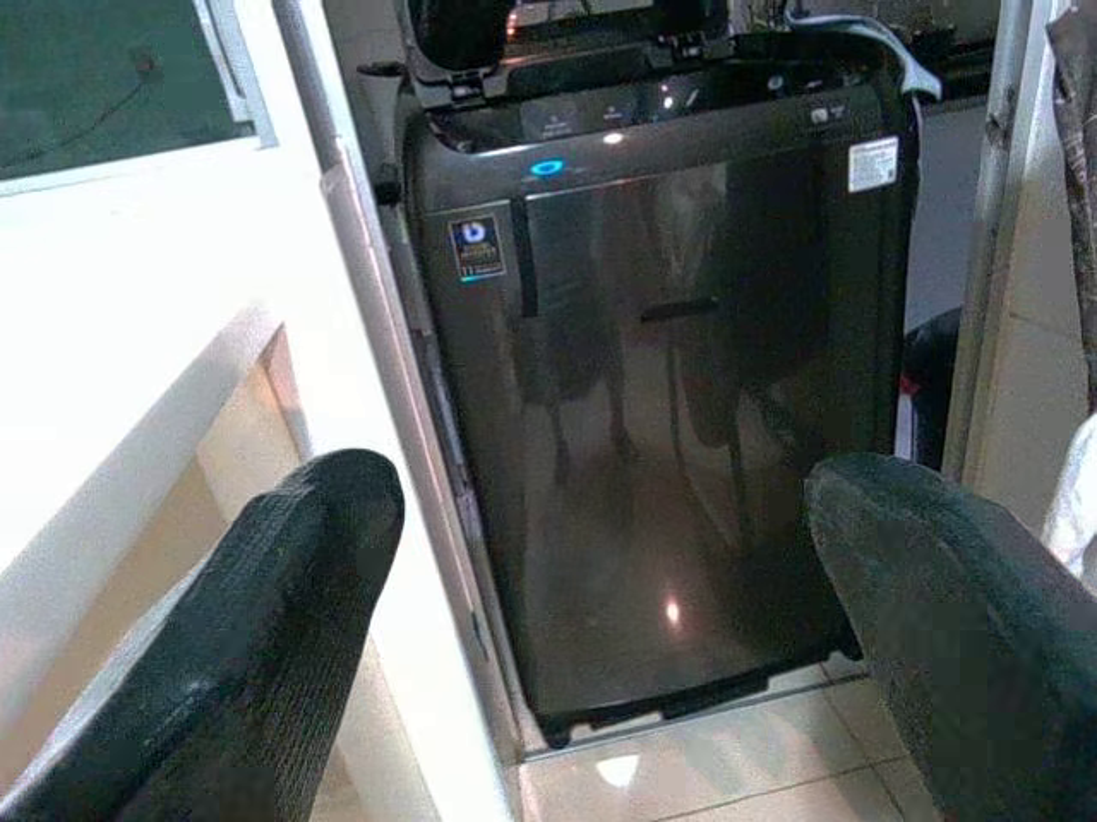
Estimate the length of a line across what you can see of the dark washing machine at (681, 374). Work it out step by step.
Actual span: about 57.4 cm
Edges: (433, 378), (896, 372)
Apparent span = sqrt((896 - 433)^2 + (378 - 372)^2) = 463 px
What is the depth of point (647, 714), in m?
1.01
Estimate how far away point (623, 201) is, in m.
0.69
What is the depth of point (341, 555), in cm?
7.9
